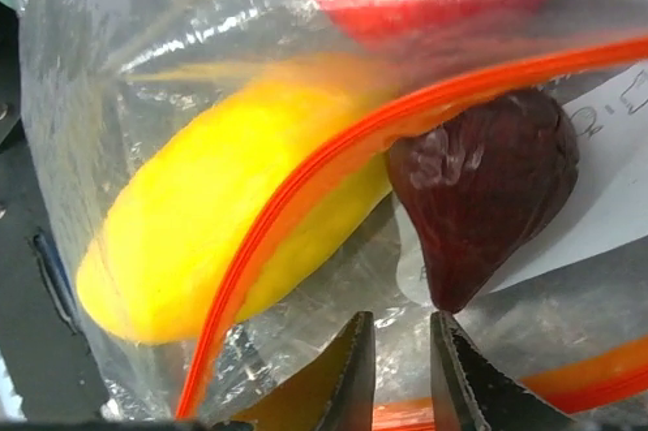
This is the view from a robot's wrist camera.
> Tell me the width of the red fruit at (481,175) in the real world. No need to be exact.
about 44 millimeters
